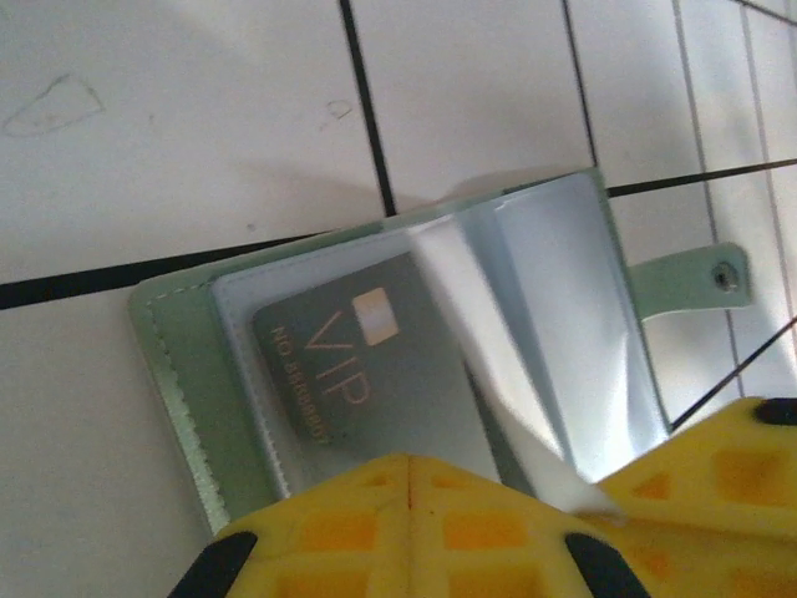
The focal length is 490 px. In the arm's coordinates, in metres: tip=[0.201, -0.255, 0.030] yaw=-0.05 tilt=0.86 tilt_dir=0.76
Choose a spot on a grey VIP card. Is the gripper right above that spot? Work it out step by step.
Grey VIP card: at (361, 374)
Where the gripper would land: (345, 464)
Offset right in the image ≈ -0.003 m
Offset up in the image ≈ 0.020 m
Image right, in the arm's axes = (cos(yaw), sin(yaw)) = (cos(-0.05), sin(-0.05)) = (0.999, -0.050)
Image up, in the arm's axes = (-sin(yaw), cos(yaw)) = (0.050, 0.999)
Move = offset right · image right + offset up · image up = -0.003 · (0.999, -0.050) + 0.020 · (0.050, 0.999) = (-0.002, 0.020) m
Target = tip + move = (0.201, -0.255) + (-0.002, 0.020) = (0.199, -0.235) m
Length of the move = √((-0.002)² + 0.020²) = 0.02010 m
Lined up (within 0.02 m)? 0.02010 ≥ 0.02, so no
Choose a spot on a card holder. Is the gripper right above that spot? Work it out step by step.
Card holder: at (181, 374)
Where the gripper would land: (345, 464)
Offset right in the image ≈ -0.036 m
Offset up in the image ≈ 0.020 m
Image right, in the arm's axes = (cos(yaw), sin(yaw)) = (cos(-0.05), sin(-0.05)) = (0.999, -0.050)
Image up, in the arm's axes = (-sin(yaw), cos(yaw)) = (0.050, 0.999)
Move = offset right · image right + offset up · image up = -0.036 · (0.999, -0.050) + 0.020 · (0.050, 0.999) = (-0.035, 0.022) m
Target = tip + move = (0.201, -0.255) + (-0.035, 0.022) = (0.166, -0.233) m
Length of the move = √((-0.035)² + 0.022²) = 0.041 m
Lined up (within 0.02 m)? 0.041 ≥ 0.02, so no
